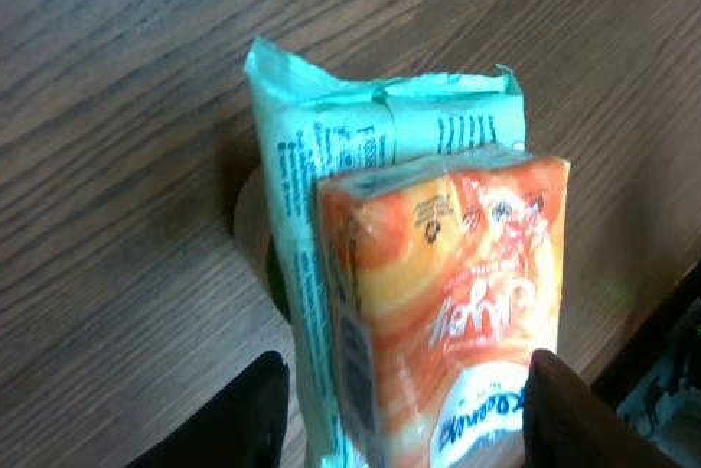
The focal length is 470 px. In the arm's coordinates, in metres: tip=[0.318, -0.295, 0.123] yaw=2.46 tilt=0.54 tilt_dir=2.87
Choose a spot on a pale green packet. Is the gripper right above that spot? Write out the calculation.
Pale green packet: pixel (336, 126)
Going straight down, the gripper lands at: (384, 365)
Error right in the image ≈ -0.001 m
Error up in the image ≈ 0.048 m
Image right, in the arm's axes = (cos(yaw), sin(yaw)) = (cos(2.46), sin(2.46)) = (-0.777, 0.630)
Image up, in the arm's axes = (-sin(yaw), cos(yaw)) = (-0.630, -0.777)
Move = error right × image right + error up × image up = -0.001 × (-0.777, 0.630) + 0.048 × (-0.630, -0.777) = (-0.029, -0.038) m
Goal = tip + move = (0.318, -0.295) + (-0.029, -0.038) = (0.289, -0.333) m
Distance to move = √((-0.029)² + (-0.038)²) = 0.048 m
Lined up (within 0.02 m)? 0.048 ≥ 0.02, so no
